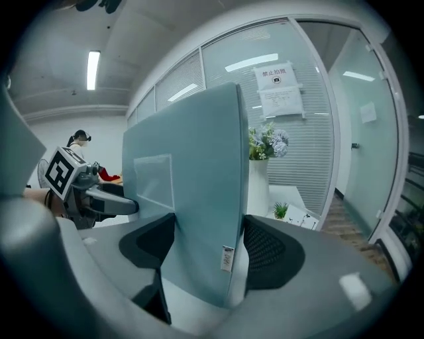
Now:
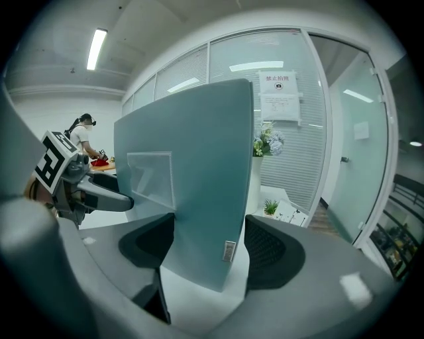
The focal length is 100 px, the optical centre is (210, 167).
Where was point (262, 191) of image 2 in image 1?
[271, 191]
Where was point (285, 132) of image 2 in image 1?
[291, 127]
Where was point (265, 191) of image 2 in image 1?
[275, 192]
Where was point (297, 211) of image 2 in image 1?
[307, 215]
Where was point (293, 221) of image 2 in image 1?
[303, 225]
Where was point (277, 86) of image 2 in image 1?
[275, 80]
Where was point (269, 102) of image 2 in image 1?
[270, 98]
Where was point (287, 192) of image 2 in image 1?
[299, 188]
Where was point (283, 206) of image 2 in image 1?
[293, 210]
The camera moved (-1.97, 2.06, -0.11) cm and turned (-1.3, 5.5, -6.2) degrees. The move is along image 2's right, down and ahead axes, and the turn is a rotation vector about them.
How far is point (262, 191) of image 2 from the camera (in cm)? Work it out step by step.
Same point in image 1: (271, 191)
Lens distortion: too large to triangulate
Estimated depth ≈ 56.4 cm
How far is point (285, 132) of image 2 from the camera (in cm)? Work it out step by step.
Same point in image 1: (291, 127)
Lens distortion: too large to triangulate
Estimated depth ≈ 65.0 cm
